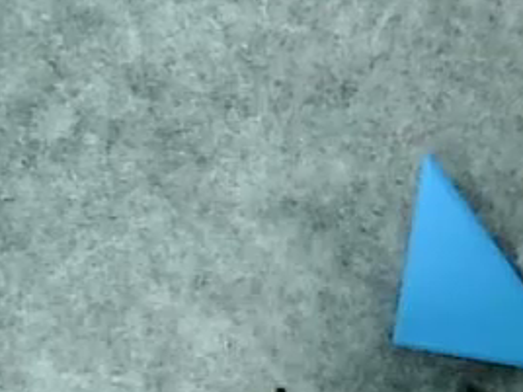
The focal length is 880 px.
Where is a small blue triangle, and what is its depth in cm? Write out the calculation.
Location: (467, 305)
Edges: (396, 344), (508, 263)
Apparent span = sqrt((508 - 396)**2 + (344 - 263)**2) = 138 px
Real span ~ 2.5 cm
Depth = focal length * real span / apparent span = 880 * 2.5 / 138 = 15.9 cm
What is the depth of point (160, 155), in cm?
16.7
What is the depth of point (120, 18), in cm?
17.0
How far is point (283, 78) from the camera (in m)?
0.169
